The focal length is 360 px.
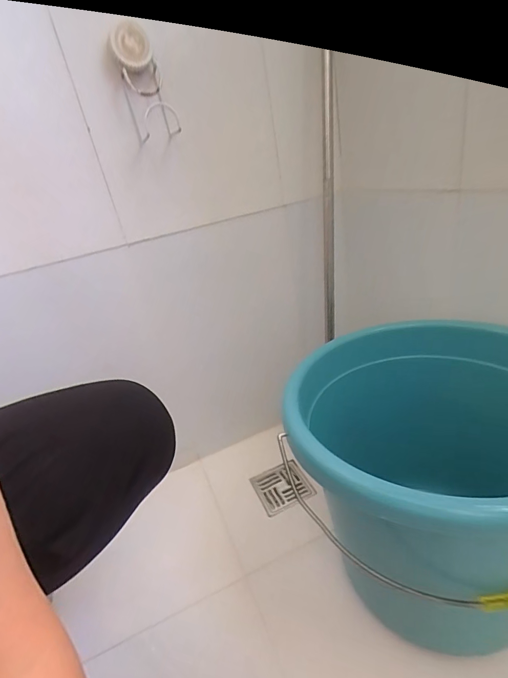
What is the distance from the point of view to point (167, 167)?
0.62 m

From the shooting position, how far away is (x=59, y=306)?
24.65 inches

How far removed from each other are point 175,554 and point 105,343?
399 millimetres

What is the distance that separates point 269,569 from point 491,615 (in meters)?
0.31

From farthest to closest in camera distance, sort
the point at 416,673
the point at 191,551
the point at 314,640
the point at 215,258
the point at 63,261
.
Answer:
1. the point at 215,258
2. the point at 191,551
3. the point at 63,261
4. the point at 314,640
5. the point at 416,673

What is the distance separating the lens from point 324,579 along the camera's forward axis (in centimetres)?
54.8

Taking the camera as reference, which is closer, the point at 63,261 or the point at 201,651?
the point at 201,651

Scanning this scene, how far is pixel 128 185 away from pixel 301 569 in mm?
679

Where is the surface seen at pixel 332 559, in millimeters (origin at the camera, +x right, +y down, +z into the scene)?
(123, 348, 566)

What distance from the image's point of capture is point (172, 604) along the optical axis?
55.3 cm

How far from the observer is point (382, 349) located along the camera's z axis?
55.2 centimetres

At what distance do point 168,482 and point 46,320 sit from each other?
417 millimetres

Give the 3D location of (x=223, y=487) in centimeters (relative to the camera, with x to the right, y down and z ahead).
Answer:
(-6.6, 31.7, 76.5)

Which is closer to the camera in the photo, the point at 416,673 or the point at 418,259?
the point at 416,673

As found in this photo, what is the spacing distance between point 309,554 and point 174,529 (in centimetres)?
26.3

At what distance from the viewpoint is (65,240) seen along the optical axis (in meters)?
0.55

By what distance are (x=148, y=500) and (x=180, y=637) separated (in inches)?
10.70

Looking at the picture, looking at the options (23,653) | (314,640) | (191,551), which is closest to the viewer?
(23,653)

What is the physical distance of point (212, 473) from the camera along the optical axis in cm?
80.2

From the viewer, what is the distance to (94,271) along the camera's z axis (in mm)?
601

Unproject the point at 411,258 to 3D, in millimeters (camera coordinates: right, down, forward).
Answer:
(351, -178, 796)

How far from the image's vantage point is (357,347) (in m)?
0.55

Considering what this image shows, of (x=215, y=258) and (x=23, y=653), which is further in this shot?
(x=215, y=258)
